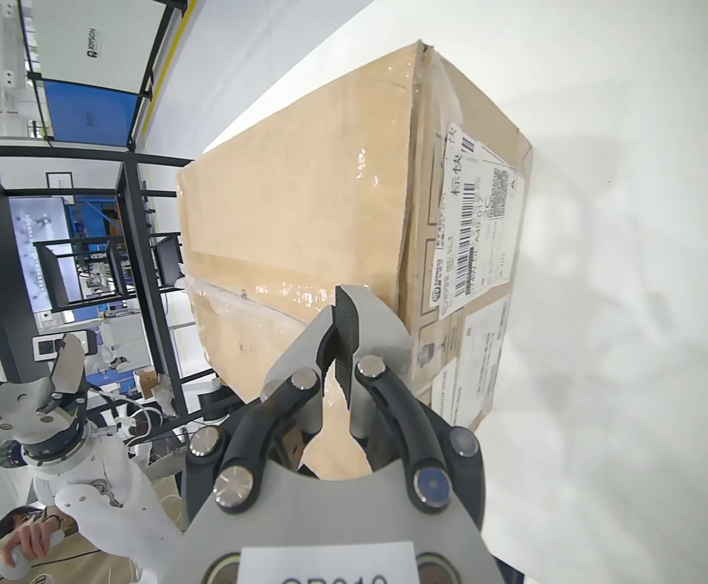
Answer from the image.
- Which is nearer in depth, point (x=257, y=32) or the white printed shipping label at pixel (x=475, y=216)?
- The white printed shipping label at pixel (x=475, y=216).
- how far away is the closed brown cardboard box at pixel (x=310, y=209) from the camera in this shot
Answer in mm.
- Approximately 149 mm.
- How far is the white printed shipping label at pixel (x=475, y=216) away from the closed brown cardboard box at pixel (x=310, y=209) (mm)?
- Approximately 94 mm.
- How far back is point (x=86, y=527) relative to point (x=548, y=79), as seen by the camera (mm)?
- Approximately 124 mm.
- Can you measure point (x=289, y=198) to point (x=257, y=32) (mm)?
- Approximately 1863 mm.
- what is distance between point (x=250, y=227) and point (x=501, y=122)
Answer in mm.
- Approximately 181 mm.
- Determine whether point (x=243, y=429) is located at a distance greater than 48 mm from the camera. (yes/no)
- Yes.
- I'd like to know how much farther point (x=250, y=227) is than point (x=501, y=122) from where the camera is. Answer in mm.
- Approximately 52 mm.
